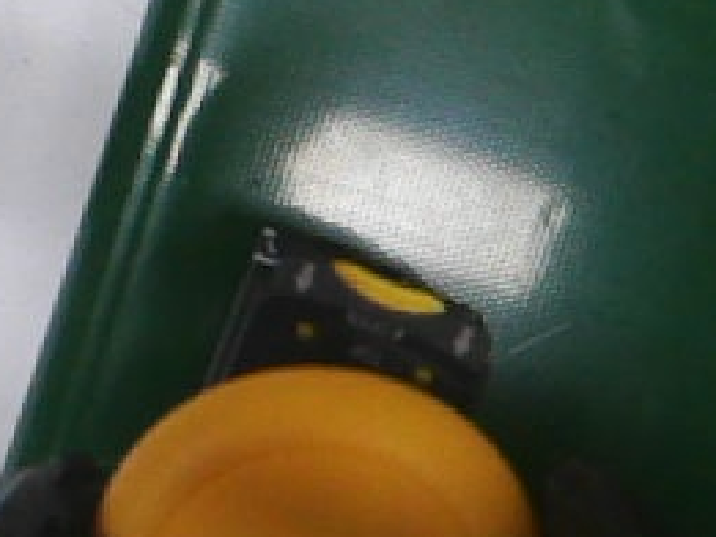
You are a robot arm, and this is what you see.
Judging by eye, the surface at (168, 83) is 18.8 cm from the camera.
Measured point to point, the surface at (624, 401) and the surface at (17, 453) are 8.8 cm apart.
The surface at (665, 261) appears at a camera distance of 19.5 cm.
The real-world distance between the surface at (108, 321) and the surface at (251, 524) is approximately 8.5 cm.
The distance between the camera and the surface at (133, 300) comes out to 18.8 cm.
